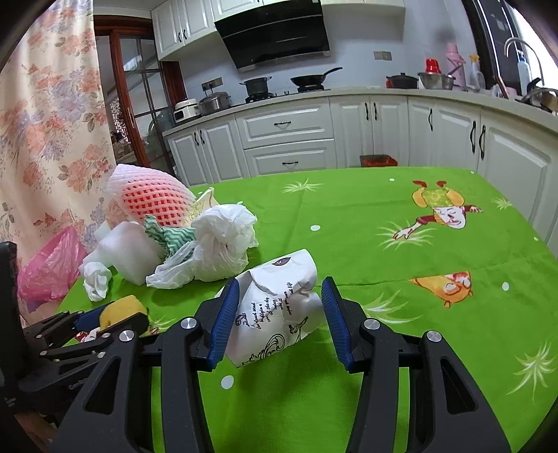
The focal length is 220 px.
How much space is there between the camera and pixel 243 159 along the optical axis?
1.738 metres

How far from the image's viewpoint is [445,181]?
30.5cm

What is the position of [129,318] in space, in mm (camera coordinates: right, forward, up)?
(-126, 135, -74)

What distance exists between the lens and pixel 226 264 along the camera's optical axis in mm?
201

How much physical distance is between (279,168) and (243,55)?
1202 millimetres

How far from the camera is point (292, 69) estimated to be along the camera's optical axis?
5.348 ft

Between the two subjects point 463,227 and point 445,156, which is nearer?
point 463,227

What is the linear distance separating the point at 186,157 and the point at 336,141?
135.8 cm

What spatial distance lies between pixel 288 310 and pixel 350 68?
218.8 cm

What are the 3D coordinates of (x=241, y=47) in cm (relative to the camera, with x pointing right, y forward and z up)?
(-35.4, 141.3, 167.8)

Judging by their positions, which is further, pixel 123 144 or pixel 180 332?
pixel 123 144

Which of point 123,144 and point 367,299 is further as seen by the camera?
point 123,144

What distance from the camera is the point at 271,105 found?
1.431m

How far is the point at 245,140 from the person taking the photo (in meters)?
1.639

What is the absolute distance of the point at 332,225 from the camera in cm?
26.5

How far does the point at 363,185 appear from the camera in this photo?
337 millimetres

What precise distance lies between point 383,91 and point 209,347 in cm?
167.0

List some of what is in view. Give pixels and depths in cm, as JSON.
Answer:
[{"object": "crumpled white printed paper cup", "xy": [279, 307], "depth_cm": 11.1}]
